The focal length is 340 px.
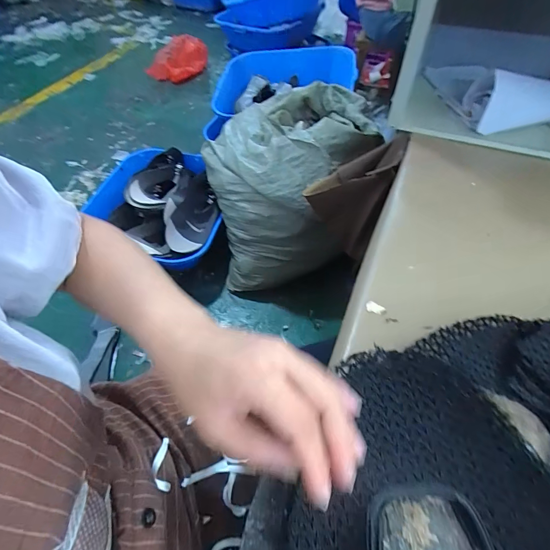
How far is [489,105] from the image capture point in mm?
512

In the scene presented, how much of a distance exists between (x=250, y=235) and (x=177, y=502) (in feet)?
2.74

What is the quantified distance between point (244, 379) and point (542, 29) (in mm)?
753

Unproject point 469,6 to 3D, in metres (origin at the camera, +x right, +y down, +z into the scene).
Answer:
(0.282, -0.388, 0.497)

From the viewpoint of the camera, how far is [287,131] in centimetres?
97.8

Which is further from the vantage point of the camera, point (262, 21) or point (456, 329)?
point (262, 21)

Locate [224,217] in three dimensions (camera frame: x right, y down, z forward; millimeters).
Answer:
(-170, -192, 1150)

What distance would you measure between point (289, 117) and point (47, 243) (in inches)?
39.10

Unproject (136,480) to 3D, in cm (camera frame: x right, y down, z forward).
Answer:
(-12.7, 18.8, 31.4)

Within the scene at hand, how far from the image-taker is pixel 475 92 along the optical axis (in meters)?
0.54

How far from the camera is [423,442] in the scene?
274 millimetres

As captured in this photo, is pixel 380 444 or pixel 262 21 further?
pixel 262 21

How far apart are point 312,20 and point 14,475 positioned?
7.157 ft

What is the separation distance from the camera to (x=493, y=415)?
25.6cm

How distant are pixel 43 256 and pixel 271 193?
2.537 ft

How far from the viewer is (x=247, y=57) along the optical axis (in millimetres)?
1514

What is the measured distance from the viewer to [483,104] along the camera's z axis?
1.763 ft

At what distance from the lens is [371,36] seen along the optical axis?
1348 millimetres

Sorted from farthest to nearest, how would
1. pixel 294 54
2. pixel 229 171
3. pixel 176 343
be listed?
pixel 294 54 > pixel 229 171 > pixel 176 343

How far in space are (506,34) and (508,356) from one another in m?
0.58

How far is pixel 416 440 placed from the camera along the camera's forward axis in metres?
0.28

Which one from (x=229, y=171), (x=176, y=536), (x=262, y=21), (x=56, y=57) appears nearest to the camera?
(x=176, y=536)

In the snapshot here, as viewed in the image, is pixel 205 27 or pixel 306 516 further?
pixel 205 27
